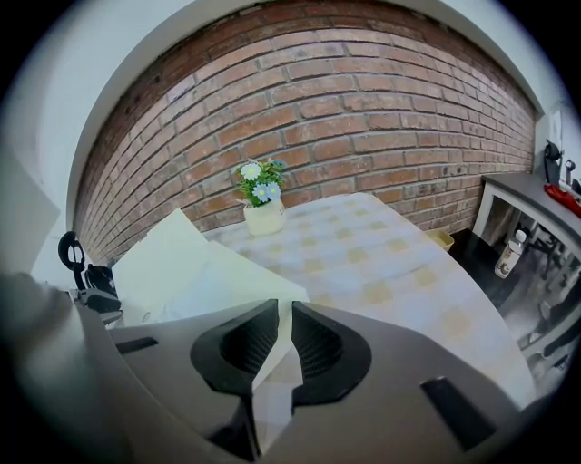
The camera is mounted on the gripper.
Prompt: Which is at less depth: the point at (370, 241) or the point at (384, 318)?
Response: The point at (384, 318)

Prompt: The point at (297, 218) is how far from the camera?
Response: 37.3 centimeters

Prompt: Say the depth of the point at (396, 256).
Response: 17.7 centimeters

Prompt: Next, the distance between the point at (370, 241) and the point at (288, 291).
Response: 17.9 centimeters

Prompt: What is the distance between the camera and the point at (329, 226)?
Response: 30.2 centimeters

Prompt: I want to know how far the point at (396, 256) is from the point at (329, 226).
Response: 15.4 centimeters

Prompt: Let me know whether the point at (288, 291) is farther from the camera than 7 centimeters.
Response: Yep

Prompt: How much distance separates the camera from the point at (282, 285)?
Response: 13.3 centimeters

